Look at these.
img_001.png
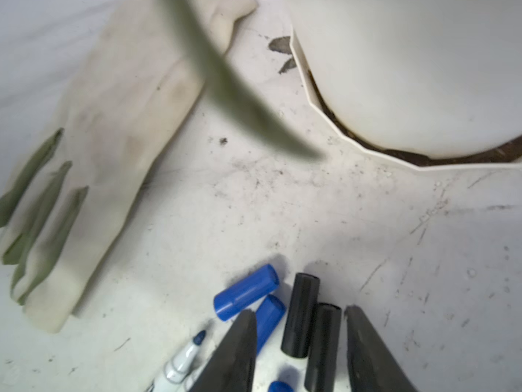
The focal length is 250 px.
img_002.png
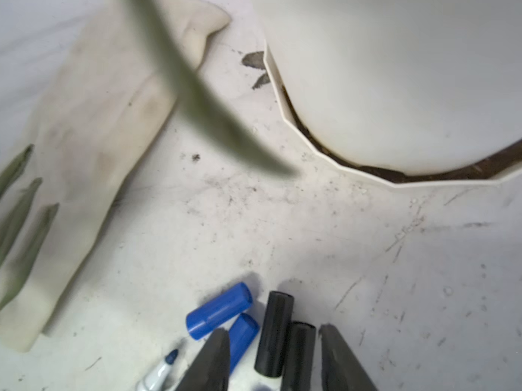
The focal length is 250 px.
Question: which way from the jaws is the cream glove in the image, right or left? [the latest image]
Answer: Left.

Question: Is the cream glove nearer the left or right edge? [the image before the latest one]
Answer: Left.

